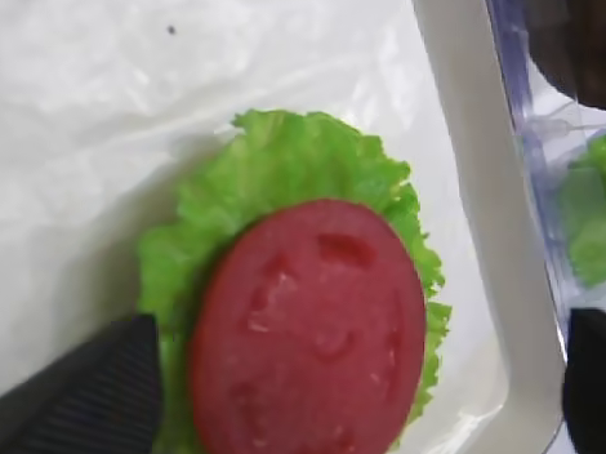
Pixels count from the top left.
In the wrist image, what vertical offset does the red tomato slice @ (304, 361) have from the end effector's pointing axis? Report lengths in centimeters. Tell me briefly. Nudge it 3.1 cm down.
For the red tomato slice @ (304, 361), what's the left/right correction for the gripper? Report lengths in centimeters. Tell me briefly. 1.6 cm left, approximately.
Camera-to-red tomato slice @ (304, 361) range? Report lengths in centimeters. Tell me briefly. Approximately 17.2 cm.
